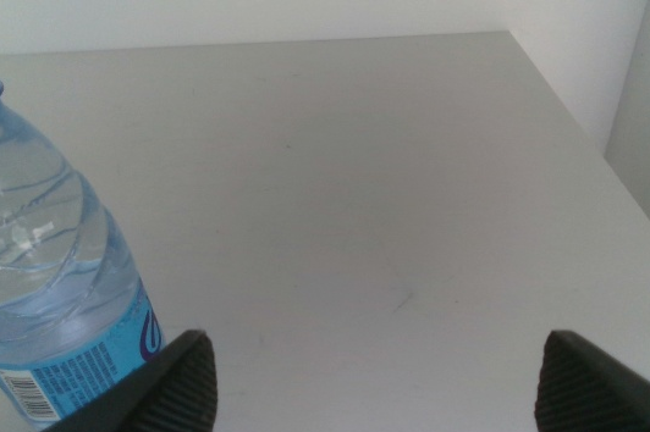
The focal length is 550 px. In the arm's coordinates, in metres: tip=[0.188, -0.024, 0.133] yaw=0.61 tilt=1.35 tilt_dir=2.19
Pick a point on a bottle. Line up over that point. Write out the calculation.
Bottle: pixel (60, 331)
Where the gripper would land: below the image
Error right in the image ~ -0.106 m
Error up in the image ~ 0.054 m
Image right, in the arm's axes = (cos(yaw), sin(yaw)) = (cos(0.61), sin(0.61)) = (0.820, 0.573)
Image up, in the arm's axes = (-sin(yaw), cos(yaw)) = (-0.573, 0.820)
Move = error right * image right + error up * image up = -0.106 * (0.820, 0.573) + 0.054 * (-0.573, 0.820) = (-0.118, -0.016) m
New position = tip + move = (0.188, -0.024) + (-0.118, -0.016) = (0.070, -0.040) m
Distance to move = sqrt((-0.118)**2 + (-0.016)**2) = 0.119 m
Already lined up (within 0.02 m)? 0.119 >= 0.02, so no
